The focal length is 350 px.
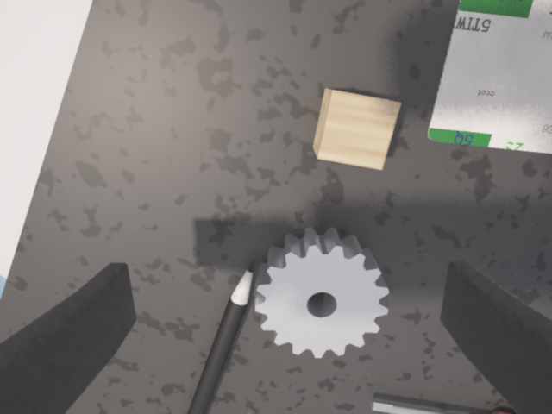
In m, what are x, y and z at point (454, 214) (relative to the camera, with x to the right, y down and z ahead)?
(0.074, 0.003, 0.145)

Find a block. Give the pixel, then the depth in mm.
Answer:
(354, 128), 112 mm

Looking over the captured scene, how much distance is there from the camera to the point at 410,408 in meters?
0.173

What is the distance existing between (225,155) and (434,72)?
0.082m

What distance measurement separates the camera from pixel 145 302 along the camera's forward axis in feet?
0.534

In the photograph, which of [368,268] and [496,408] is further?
[496,408]

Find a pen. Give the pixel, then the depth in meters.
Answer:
(222,344), 0.159 meters

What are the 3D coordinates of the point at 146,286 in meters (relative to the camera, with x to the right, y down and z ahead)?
(-0.059, 0.036, 0.160)

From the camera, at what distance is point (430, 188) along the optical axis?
14.2cm

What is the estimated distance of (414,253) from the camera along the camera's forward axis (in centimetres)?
15.2

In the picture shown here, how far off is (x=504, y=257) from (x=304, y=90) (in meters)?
0.111

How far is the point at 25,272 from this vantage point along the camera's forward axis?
0.158 m

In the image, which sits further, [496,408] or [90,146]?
[496,408]

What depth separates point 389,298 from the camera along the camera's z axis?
6.29 inches

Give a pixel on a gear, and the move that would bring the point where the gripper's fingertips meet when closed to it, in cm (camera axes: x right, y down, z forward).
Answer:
[322, 311], offset (1.6, 1.6, 3.4)

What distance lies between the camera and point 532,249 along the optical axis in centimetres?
15.0

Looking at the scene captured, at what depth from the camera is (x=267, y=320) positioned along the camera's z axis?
0.144m

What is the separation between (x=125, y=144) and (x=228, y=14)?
0.062 metres

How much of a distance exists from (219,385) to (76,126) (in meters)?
0.137
